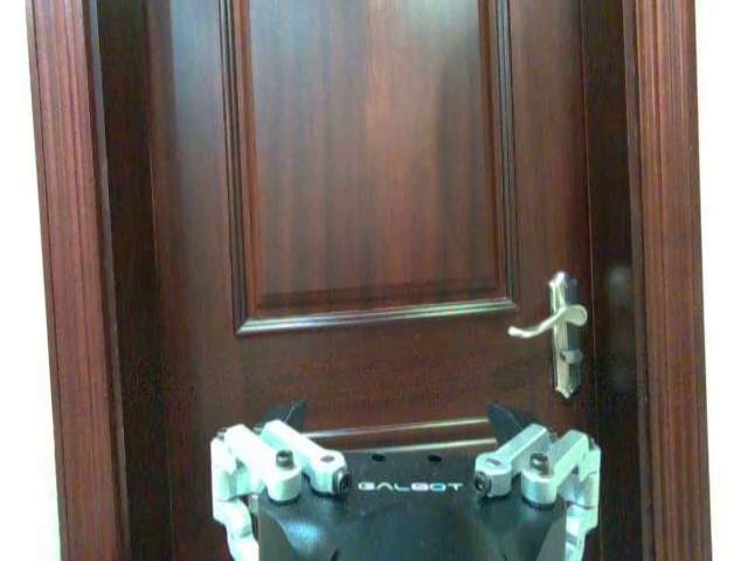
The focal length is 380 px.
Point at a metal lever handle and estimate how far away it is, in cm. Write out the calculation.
Pixel: (573, 314)
Opposite edges: (509, 330), (587, 312)
Size in the image = sqrt((587 - 509)^2 + (330 - 312)^2) = 80 px
True size: about 12.2 cm
Distance = focal length * true size / size in the image = 380 * 12.2 / 80 = 58.0 cm
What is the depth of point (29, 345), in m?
0.560
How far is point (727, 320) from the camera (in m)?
0.550
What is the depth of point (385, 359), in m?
0.632
